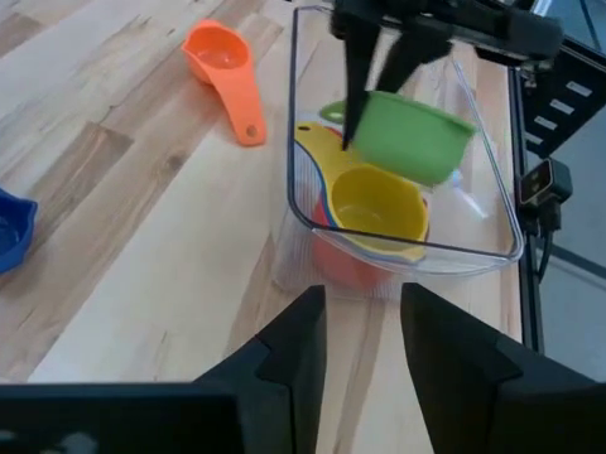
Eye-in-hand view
(1) How far is the basket at (493, 201) from me, looking through this camera?
[A] 8.3 in
[B] 71.2 in
[C] 34.8 in
[D] 17.0 in
Solution: D
(2) Note to self: check how much farther pixel (563, 358) is from the camera than pixel (359, 143).
[A] 44.9 in
[B] 26.0 in
Solution: A
(3) Tell me the distance between the camera and pixel (269, 92).
[A] 98.6 in
[B] 30.2 in
[C] 54.6 in
[D] 16.7 in
Solution: D
(4) From the camera's point of view, is pixel (196, 128) or pixel (383, 256) farther away?
[A] pixel (196, 128)
[B] pixel (383, 256)
Solution: A
(5) Checking: how far is the green cup at (414, 134) from my camera right now?
[A] 14.6 in
[B] 5.9 in
[C] 23.0 in
[D] 9.3 in
Solution: D
(6) Tell me how far into the scene pixel (273, 35) sits, measured from the camera.
[A] 36.4 in
[B] 69.0 in
[C] 19.2 in
Solution: C
